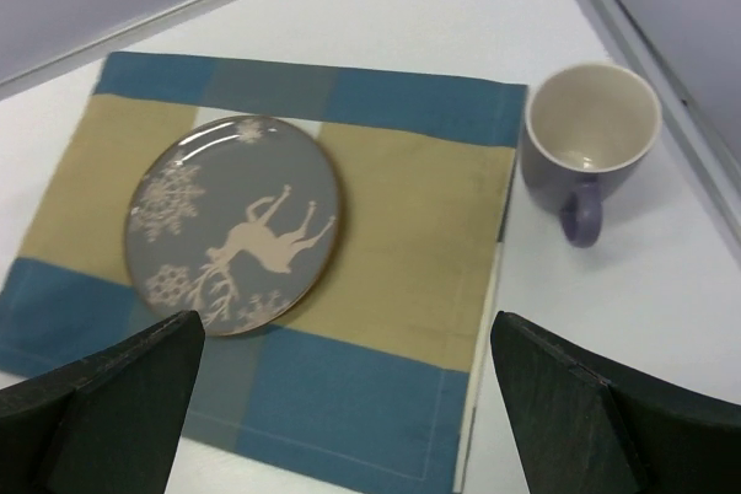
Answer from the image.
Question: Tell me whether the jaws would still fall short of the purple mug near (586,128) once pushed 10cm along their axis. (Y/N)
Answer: Y

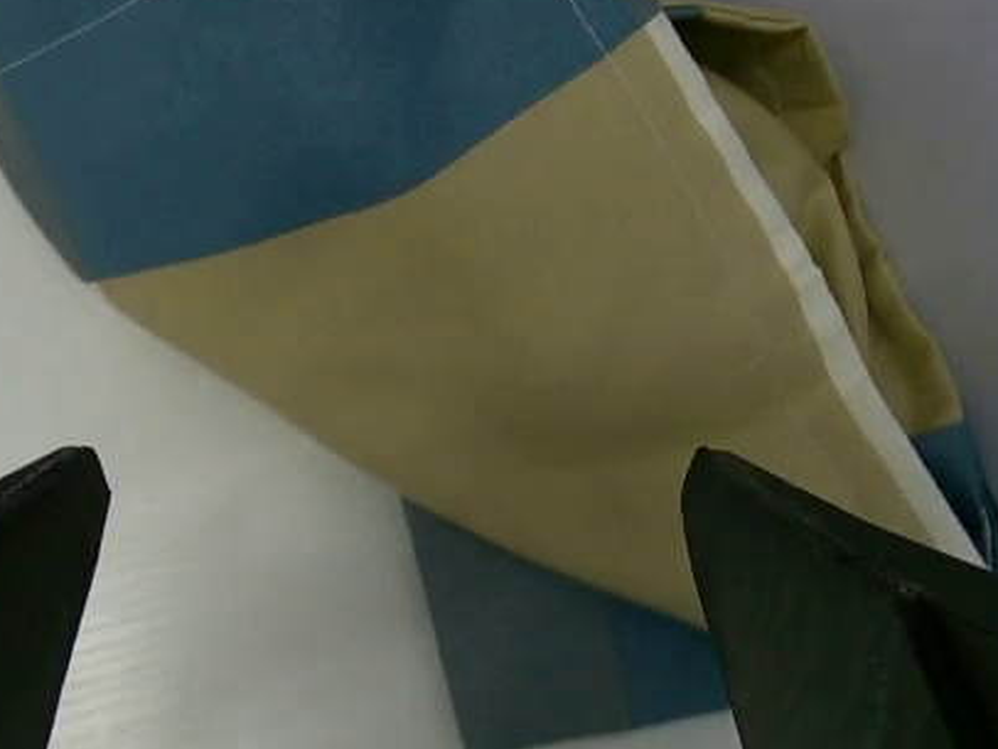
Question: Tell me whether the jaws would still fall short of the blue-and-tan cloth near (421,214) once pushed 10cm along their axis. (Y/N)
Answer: N

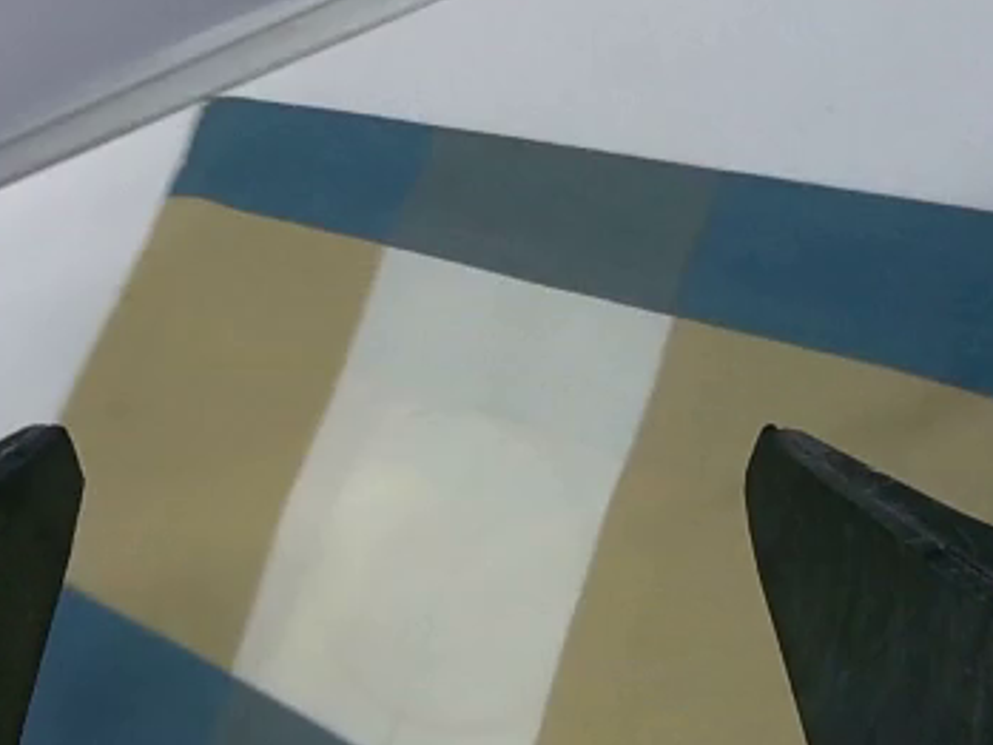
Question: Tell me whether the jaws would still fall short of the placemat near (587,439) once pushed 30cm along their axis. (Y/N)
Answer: N

